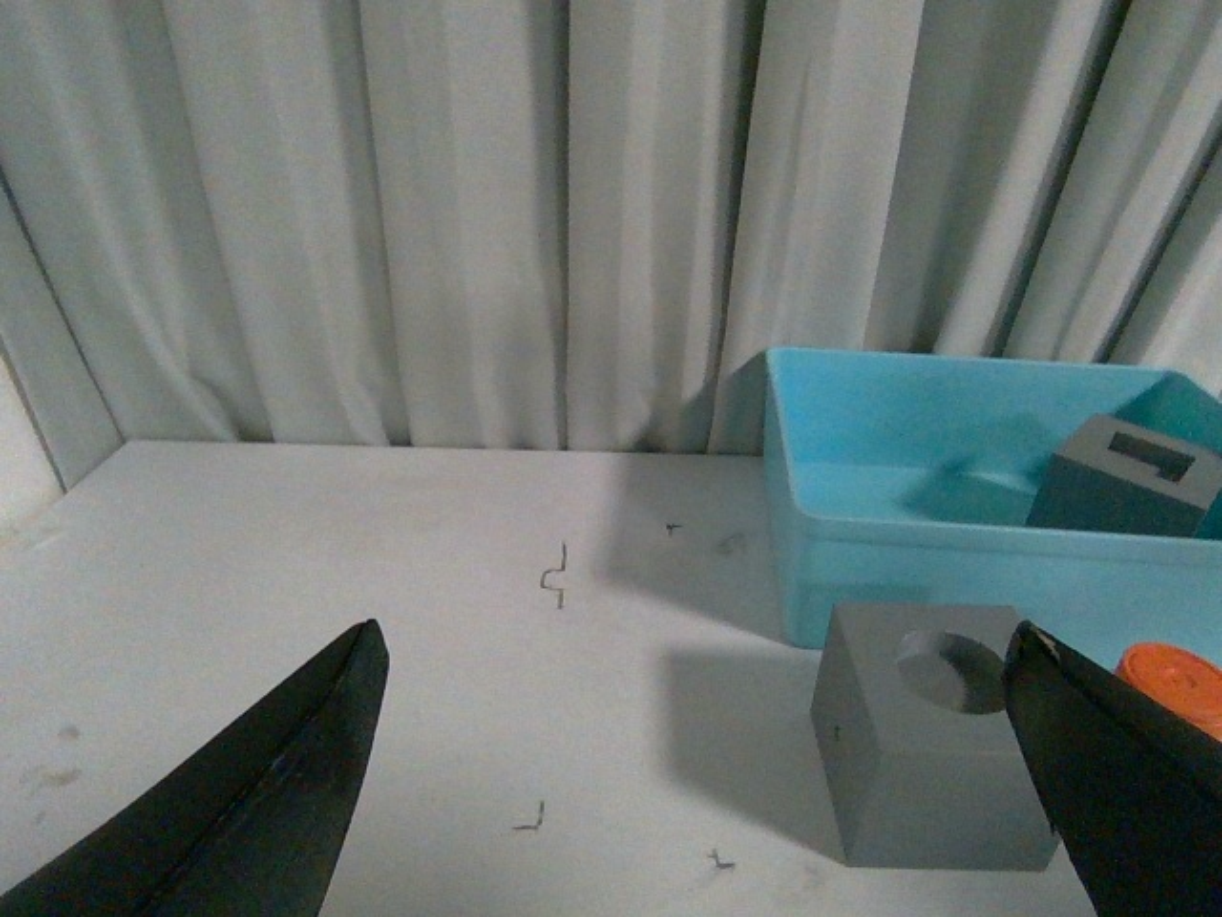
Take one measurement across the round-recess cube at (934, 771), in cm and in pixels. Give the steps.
Actual size ≈ 11.7 cm
Endpoints: (934, 606), (934, 868)
Size in the image = 868 - 606 = 262 px
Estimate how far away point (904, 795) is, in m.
0.316
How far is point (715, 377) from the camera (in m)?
0.616
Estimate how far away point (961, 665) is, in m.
0.359
